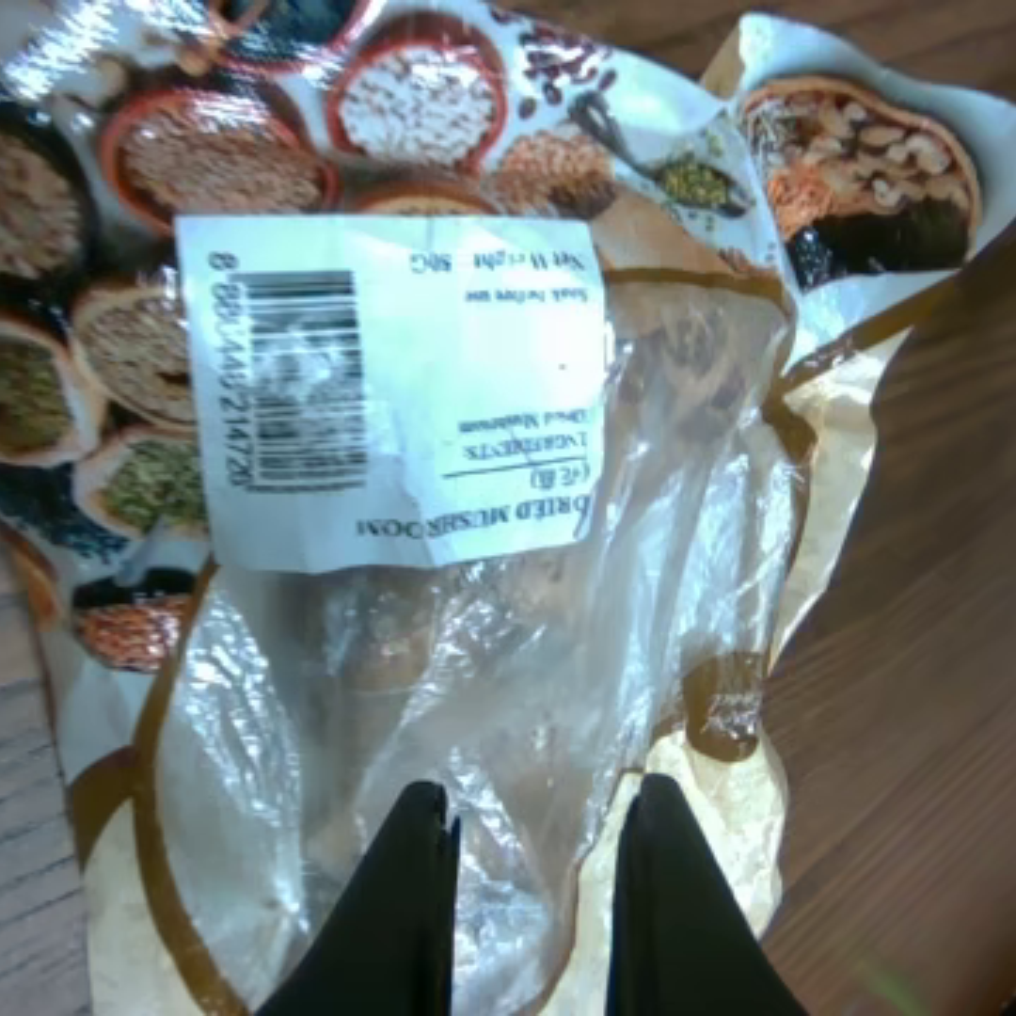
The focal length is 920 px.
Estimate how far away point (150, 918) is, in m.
0.129
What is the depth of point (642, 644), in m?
0.140
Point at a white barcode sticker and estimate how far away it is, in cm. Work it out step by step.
Pixel: (402, 340)
Edge pixels: (195, 396), (601, 389)
Size in the image = √((601 - 195)² + (396 - 389)²) = 406 px
True size ≈ 4.8 cm
Distance from the camera = focal length × true size / size in the image = 920 × 4.8 / 406 = 10.9 cm
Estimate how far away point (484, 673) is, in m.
0.125
